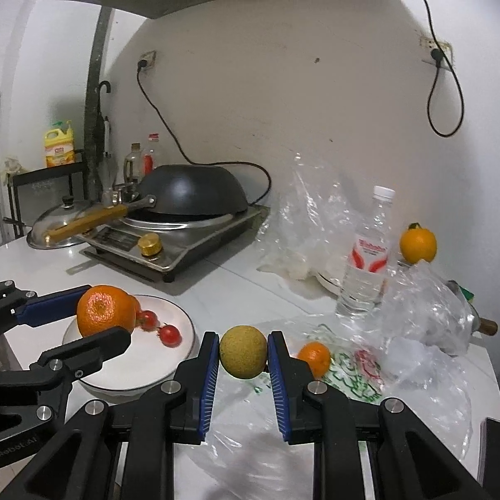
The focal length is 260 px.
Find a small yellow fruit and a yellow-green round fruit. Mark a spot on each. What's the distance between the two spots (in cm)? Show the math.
Small yellow fruit: at (417, 242), depth ≈ 46.9 cm
Yellow-green round fruit: at (242, 347), depth ≈ 11.2 cm
Difference across the image ≈ 40.2 cm
Depth difference = 46.9 - 11.2 = 35.7 cm
Total distance = sqrt(difference across the image^2 + depth difference^2) = sqrt(40.2^2 + 35.7^2) = 53.8 cm
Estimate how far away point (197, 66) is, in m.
0.646
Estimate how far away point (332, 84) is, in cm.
50.7
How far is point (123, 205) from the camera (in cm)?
50.8
